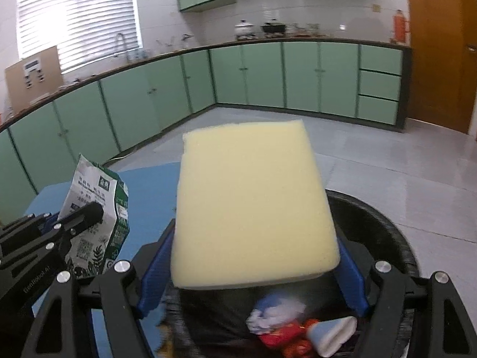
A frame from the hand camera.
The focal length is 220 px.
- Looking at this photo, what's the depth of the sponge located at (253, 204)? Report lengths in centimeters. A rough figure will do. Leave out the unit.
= 10
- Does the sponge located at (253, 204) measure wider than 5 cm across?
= yes
